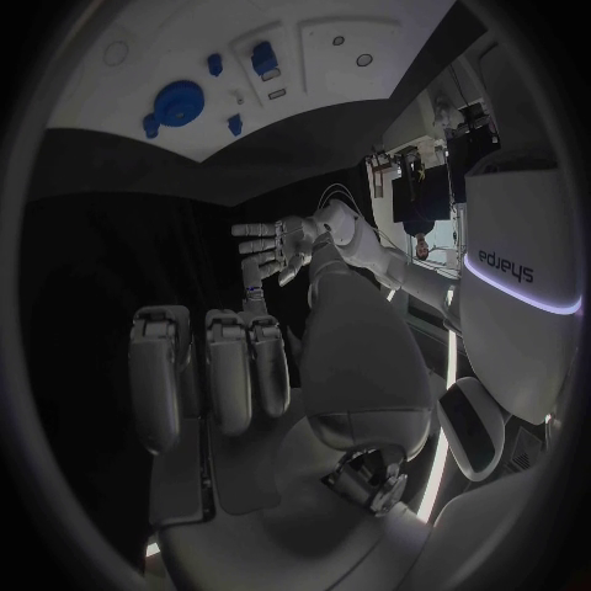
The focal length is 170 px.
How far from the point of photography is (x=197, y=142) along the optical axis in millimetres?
204

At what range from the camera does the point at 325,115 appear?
9.61 inches

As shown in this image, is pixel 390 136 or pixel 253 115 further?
pixel 390 136

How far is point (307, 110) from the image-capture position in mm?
220

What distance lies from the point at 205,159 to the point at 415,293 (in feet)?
2.129

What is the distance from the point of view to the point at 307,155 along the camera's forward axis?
0.425 m

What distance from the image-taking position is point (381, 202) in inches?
104.66

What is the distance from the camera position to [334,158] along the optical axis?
1.579ft

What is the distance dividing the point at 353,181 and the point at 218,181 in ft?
5.180

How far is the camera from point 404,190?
1.143m

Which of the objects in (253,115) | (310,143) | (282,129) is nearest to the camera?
(253,115)

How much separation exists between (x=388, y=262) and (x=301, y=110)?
43.2cm

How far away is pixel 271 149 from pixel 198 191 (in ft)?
0.741

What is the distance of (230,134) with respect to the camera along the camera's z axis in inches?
8.94

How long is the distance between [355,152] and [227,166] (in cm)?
41.0

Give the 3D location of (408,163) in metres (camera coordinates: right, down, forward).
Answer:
(0.952, -0.867, 0.991)

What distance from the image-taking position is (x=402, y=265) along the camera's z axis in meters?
0.482

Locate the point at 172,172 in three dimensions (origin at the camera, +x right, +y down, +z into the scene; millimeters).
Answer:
(-243, -201, 250)

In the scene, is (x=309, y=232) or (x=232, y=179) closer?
(x=309, y=232)

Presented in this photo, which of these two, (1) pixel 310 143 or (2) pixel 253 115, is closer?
(2) pixel 253 115

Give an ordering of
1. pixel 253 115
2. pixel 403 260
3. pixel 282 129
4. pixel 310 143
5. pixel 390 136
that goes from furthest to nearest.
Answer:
pixel 390 136 > pixel 403 260 > pixel 310 143 > pixel 282 129 > pixel 253 115

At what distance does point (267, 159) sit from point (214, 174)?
141mm

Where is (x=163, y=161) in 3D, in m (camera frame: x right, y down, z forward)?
(-0.228, -0.189, 0.202)
